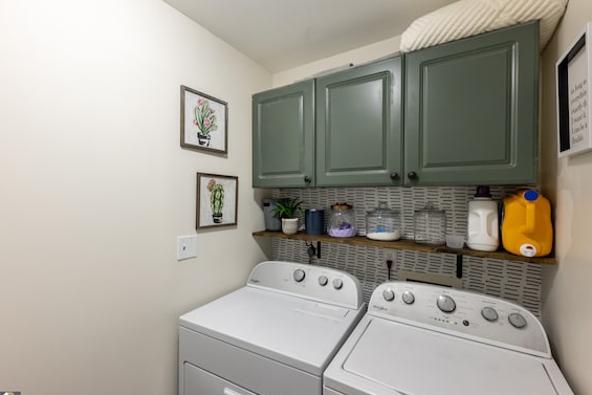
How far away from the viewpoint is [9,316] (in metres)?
0.84

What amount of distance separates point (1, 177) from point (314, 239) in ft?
4.40

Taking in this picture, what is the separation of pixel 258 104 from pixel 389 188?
1.00 metres

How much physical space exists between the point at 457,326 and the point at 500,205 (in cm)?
57

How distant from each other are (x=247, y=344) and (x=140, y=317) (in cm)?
53

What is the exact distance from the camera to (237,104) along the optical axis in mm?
1671

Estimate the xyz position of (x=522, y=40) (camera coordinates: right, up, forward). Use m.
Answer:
(0.85, 0.60, 1.00)

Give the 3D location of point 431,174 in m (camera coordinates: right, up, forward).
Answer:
(0.60, 0.11, 1.18)

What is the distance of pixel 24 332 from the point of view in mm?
877

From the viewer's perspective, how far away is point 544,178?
1179 mm

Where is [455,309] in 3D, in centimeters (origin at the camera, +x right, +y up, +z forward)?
(70, -49, 119)

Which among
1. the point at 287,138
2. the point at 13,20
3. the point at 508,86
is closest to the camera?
the point at 13,20

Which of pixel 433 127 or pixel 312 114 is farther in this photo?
pixel 312 114

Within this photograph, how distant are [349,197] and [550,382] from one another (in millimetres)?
1127

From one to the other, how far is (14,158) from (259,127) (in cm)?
116

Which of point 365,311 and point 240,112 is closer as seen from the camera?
point 365,311

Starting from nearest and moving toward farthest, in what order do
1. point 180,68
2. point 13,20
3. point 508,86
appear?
point 13,20 < point 508,86 < point 180,68

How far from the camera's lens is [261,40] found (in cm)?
157

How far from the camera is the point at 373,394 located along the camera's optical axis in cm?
83

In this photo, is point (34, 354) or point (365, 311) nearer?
point (34, 354)

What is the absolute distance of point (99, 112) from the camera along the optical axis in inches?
40.6

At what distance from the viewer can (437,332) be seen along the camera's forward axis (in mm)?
1181

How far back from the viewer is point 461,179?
1.12 m
